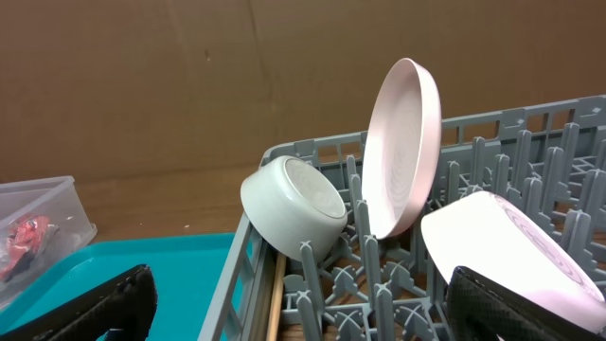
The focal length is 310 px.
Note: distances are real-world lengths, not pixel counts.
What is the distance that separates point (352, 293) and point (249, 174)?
37.0 cm

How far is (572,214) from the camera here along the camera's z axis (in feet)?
0.732

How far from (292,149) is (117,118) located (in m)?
0.437

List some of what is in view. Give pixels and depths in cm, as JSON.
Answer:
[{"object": "wooden chopstick", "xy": [277, 302], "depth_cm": 27.8}]

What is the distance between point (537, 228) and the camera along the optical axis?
21.3 cm

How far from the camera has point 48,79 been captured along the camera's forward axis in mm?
623

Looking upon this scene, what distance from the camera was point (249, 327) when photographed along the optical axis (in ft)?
0.747

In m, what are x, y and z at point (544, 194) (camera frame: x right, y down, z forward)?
(0.267, 0.028, 0.332)

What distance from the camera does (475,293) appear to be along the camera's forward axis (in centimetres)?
8.0

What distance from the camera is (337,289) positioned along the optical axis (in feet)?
0.946

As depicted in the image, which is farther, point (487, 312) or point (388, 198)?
point (388, 198)

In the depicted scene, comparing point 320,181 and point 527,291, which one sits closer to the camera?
point 527,291

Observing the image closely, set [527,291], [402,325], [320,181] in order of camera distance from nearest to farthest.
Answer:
[527,291] < [402,325] < [320,181]

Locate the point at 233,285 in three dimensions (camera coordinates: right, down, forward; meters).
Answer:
(-0.047, 0.082, 0.216)

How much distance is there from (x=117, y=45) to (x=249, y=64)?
0.255 metres

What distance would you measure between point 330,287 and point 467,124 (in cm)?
27.7

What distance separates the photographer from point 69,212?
450 mm

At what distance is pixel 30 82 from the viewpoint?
63.1 cm
